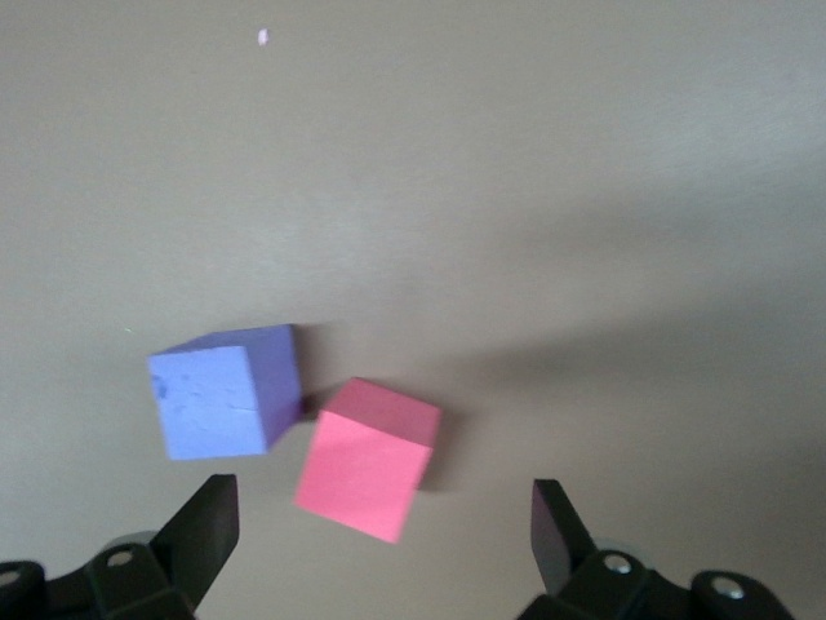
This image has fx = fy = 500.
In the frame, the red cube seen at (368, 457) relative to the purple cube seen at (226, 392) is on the right.
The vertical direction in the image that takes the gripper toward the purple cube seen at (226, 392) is up.
